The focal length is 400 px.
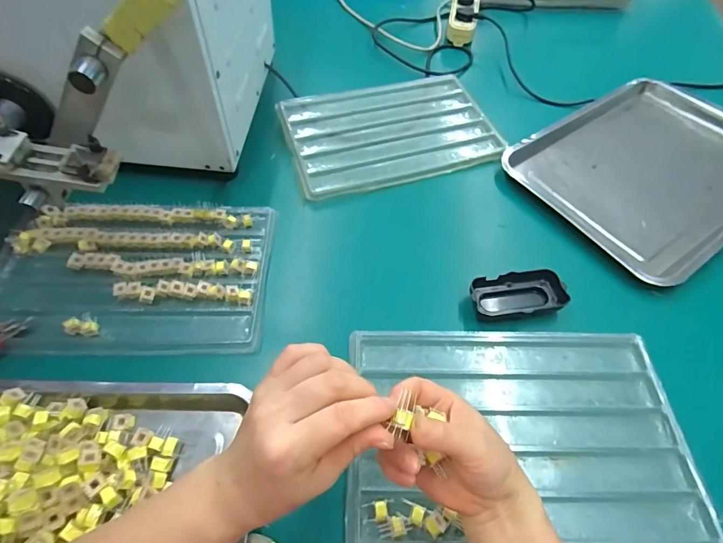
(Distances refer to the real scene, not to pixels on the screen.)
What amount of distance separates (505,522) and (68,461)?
1.150 ft

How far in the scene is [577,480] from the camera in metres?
0.379

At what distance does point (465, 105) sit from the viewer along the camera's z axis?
68.6 cm

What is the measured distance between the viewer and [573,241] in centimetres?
55.8

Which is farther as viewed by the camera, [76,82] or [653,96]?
[653,96]

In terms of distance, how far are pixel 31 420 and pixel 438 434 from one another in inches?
14.28

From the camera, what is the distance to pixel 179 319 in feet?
1.524

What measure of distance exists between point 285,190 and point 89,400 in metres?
0.340

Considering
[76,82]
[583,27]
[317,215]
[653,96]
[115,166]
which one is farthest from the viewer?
[583,27]

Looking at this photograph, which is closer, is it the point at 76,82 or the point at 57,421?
the point at 76,82

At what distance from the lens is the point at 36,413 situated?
14.24 inches

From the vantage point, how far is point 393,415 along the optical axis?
0.247 meters

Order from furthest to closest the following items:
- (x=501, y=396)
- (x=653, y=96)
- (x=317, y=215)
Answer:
(x=653, y=96) > (x=317, y=215) > (x=501, y=396)

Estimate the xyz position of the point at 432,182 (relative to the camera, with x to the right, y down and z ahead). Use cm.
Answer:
(10.6, -13.4, 60.3)

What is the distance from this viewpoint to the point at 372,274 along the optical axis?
0.638 m

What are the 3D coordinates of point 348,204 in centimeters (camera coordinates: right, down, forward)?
(-2.0, -9.9, 59.1)

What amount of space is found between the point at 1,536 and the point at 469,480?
13.85 inches

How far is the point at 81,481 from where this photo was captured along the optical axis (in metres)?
0.332

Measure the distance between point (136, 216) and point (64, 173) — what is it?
171 millimetres

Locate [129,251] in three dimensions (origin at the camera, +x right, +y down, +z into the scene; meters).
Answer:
(-0.290, -0.025, 0.503)

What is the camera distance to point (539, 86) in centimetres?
95.0

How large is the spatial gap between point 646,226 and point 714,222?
8.7 cm
